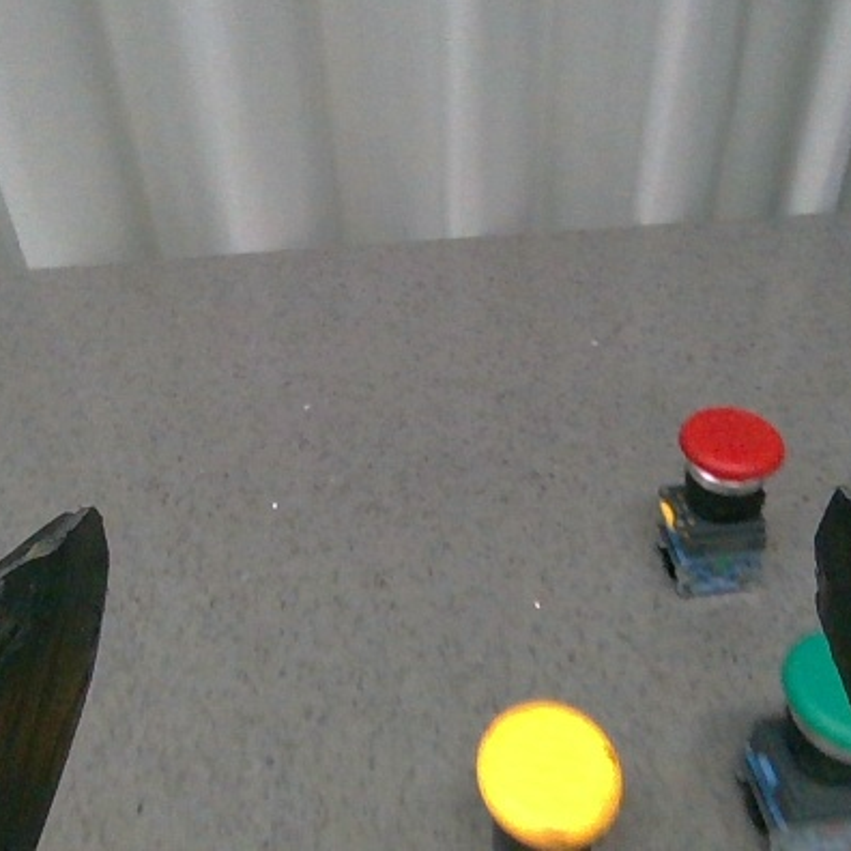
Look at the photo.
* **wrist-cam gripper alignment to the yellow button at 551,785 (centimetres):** right: 3.8 / down: 14.4
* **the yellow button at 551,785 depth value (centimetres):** 22.4
